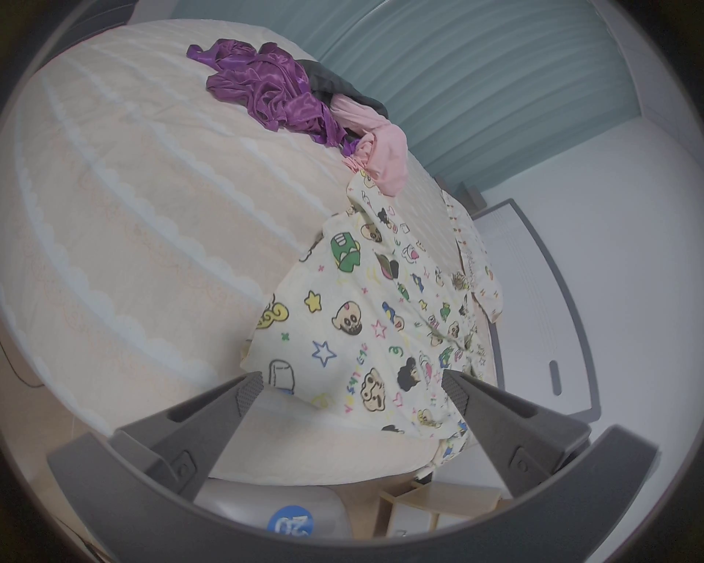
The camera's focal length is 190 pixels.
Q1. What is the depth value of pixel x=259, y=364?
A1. 5.2 inches

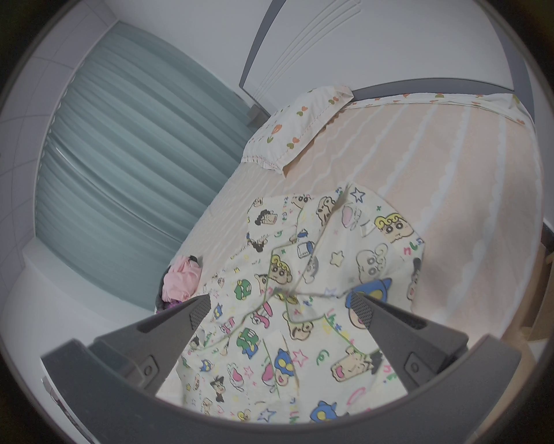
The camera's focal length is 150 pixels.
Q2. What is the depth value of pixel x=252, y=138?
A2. 32.7 inches

